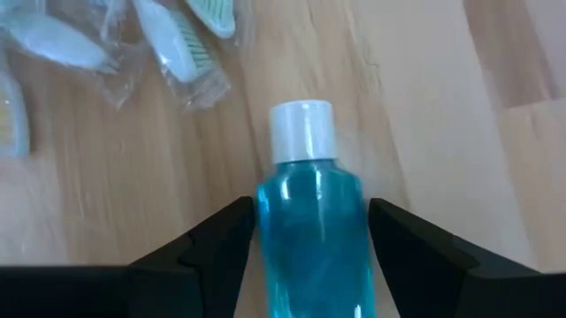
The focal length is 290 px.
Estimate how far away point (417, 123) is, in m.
0.10
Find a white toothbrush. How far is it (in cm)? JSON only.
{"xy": [181, 53], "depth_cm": 9.4}
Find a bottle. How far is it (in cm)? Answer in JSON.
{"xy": [311, 211], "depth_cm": 9.1}
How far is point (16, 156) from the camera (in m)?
0.10
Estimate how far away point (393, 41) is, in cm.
10.3
